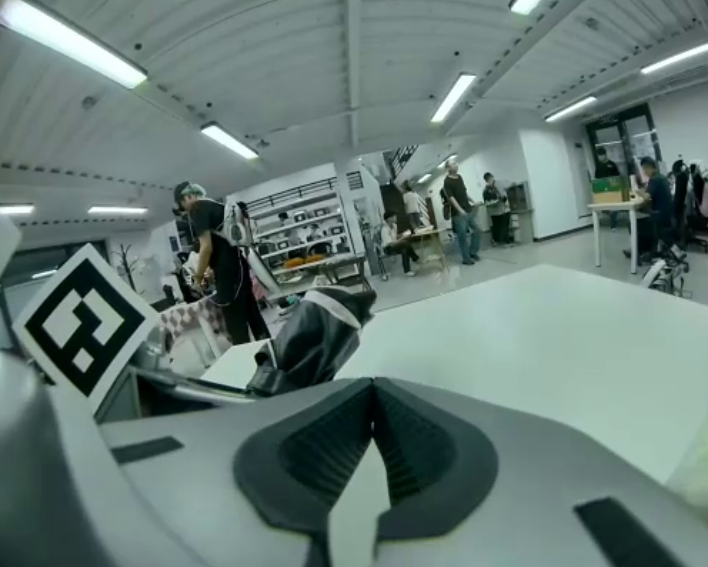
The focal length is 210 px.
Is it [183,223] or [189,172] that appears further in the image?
[183,223]

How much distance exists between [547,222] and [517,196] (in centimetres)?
86.1

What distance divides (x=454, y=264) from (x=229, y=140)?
396.6cm

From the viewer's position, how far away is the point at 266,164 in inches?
161.27

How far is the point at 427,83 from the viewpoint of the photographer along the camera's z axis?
2.27 metres

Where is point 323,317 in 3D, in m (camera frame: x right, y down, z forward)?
(-0.025, 0.028, 0.176)

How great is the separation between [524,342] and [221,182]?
5.58 m

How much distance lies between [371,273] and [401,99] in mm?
3301

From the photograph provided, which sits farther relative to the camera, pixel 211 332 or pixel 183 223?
pixel 183 223

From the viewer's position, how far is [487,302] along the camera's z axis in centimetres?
36.5

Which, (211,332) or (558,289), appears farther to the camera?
(211,332)

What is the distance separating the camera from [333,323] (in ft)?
0.55

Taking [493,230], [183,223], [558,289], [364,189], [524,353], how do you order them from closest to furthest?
[524,353]
[558,289]
[493,230]
[364,189]
[183,223]

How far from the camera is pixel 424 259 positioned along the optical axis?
3.73m

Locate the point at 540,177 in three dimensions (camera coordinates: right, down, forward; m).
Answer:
(3.731, -2.146, 3.149)

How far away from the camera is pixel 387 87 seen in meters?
2.33

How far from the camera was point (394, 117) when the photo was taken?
321.3 centimetres

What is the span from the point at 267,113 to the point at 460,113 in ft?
10.47

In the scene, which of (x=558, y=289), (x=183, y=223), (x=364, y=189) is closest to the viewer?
(x=558, y=289)

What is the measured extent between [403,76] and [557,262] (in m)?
3.33

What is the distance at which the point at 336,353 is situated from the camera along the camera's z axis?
0.16 m

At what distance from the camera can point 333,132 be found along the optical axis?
3.42 meters

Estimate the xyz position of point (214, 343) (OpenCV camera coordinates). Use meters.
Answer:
(-1.206, 0.518, 1.693)
